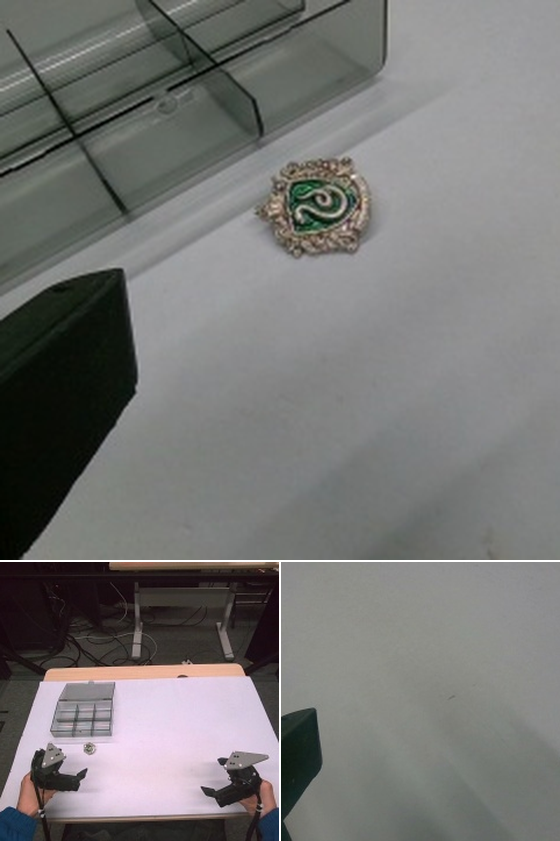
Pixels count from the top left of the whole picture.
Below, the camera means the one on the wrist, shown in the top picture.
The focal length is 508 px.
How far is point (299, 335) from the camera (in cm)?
15.9
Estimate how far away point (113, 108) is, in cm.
21.3
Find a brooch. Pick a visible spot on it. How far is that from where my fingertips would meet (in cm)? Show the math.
Where the fingertips would meet: pixel (384, 313), depth ≈ 11.4 cm
Brooch: pixel (318, 206), depth ≈ 17.4 cm
Forward = object depth - fingertip depth = 17.4 - 11.4 = 6.0 cm
Right of the fingertips ≈ -1.7 cm
Down from the fingertips ≈ -3.3 cm
Total distance = √(forward² + right² + down²) = √(6.0² + (-1.7)² + (-3.3)²) = 7.1 cm
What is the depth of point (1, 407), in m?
0.059
